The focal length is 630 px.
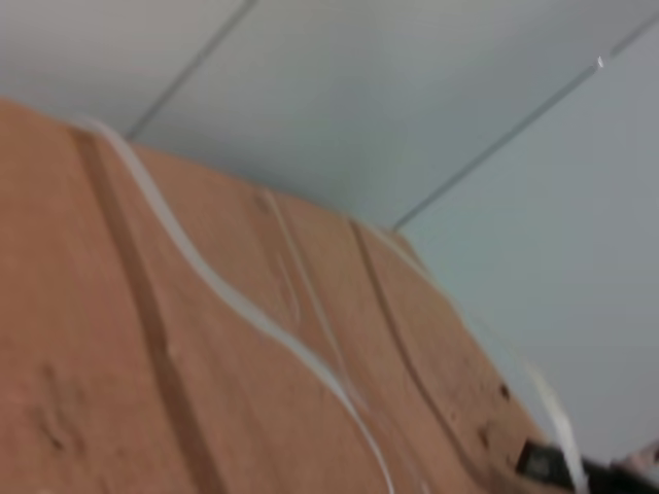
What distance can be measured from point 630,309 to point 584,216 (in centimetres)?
11.1

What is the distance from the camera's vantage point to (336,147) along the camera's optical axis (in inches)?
27.86

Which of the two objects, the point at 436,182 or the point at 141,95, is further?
the point at 436,182

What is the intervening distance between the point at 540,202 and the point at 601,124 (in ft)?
0.347

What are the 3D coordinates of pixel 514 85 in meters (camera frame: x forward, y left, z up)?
(0.697, -0.211, 0.181)

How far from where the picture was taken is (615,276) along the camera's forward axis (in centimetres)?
68.2

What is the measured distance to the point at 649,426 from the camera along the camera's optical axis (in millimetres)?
653

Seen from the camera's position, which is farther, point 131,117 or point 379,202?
point 379,202

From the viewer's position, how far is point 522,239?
0.739m

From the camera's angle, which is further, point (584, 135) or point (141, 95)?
point (584, 135)

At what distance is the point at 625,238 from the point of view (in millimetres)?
680

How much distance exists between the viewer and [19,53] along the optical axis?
21.46 inches

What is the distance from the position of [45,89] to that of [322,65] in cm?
26.0

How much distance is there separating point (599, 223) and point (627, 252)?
1.66 inches

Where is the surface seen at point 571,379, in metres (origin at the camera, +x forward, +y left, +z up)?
(0.697, -0.274, -0.143)

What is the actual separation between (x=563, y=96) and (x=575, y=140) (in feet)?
0.170

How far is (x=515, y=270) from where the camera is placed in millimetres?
741

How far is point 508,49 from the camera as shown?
66.4 centimetres

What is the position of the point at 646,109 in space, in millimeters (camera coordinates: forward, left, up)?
(677, -345, 150)

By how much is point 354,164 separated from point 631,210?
0.304 metres

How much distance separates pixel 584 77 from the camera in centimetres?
70.3
